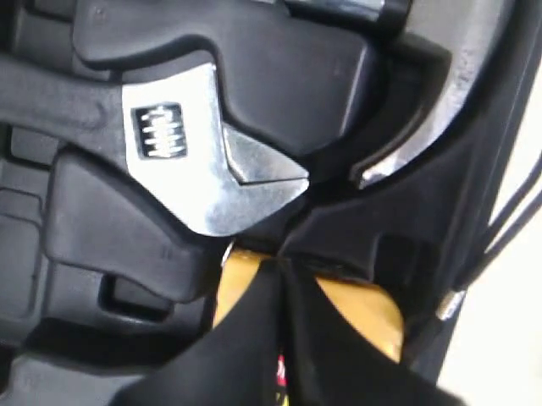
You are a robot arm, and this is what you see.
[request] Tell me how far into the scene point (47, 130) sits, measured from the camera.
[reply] 4.9 in
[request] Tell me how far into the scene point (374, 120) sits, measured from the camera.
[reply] 5.5 in
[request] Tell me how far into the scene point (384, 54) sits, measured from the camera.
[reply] 5.0 in
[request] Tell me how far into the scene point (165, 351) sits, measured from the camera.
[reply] 5.6 in
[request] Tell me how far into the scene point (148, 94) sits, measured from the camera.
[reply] 4.8 in
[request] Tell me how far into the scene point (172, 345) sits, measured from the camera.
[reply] 5.7 in
